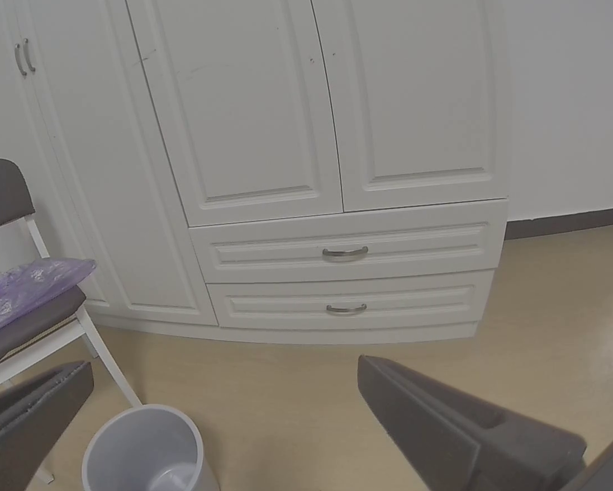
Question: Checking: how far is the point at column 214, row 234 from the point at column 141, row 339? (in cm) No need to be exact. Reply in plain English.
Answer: The straight-line distance between the point at column 214, row 234 and the point at column 141, row 339 is 59 cm.

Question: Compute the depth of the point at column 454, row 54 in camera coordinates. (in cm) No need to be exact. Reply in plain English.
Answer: The estimated depth of the point at column 454, row 54 from the camera is 50 cm.

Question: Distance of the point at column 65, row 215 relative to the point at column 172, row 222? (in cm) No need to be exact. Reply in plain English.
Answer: The actual distance between the point at column 172, row 222 and the point at column 65, row 215 is close to 43 cm.

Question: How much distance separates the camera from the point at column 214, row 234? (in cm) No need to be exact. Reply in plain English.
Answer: Measured from the camera, the point at column 214, row 234 is 72 cm away.

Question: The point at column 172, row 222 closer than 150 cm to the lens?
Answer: yes

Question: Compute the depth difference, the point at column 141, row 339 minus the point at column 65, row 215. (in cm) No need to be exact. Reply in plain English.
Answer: Measured from the camera, the point at column 141, row 339 sits behind the point at column 65, row 215 by 23 cm.

